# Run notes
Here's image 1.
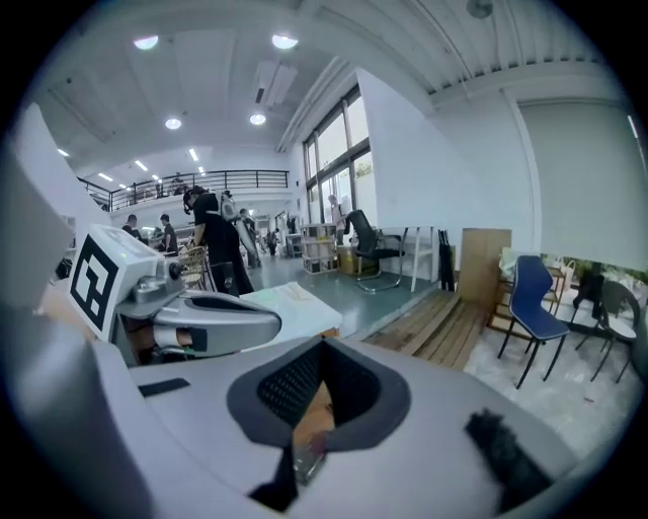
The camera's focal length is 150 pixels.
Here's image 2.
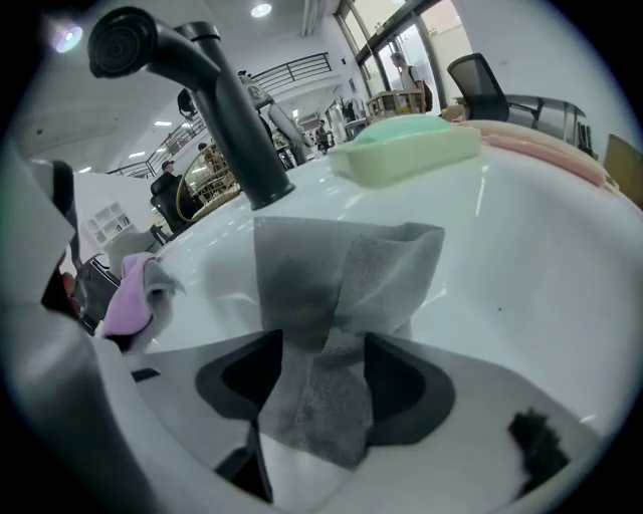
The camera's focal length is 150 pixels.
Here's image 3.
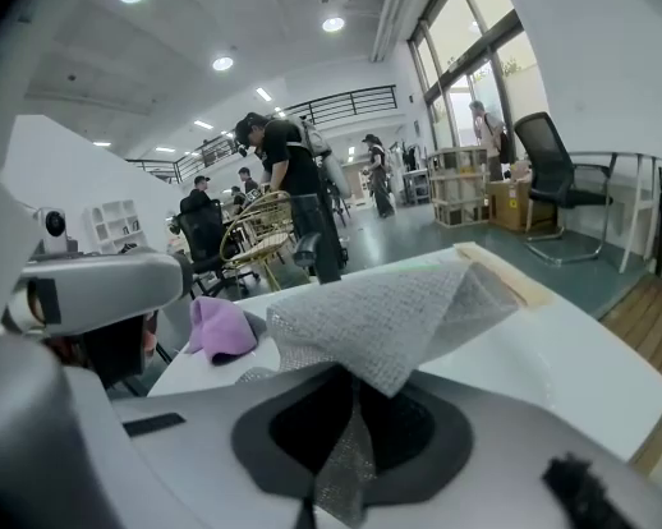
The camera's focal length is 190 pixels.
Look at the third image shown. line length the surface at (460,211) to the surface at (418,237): 58 centimeters
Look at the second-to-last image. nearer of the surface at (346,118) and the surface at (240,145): the surface at (240,145)
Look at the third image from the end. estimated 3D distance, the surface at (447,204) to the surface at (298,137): 548 centimeters
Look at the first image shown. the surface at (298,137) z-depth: 459 centimeters
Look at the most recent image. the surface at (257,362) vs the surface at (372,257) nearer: the surface at (257,362)
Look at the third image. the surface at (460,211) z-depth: 180 centimeters
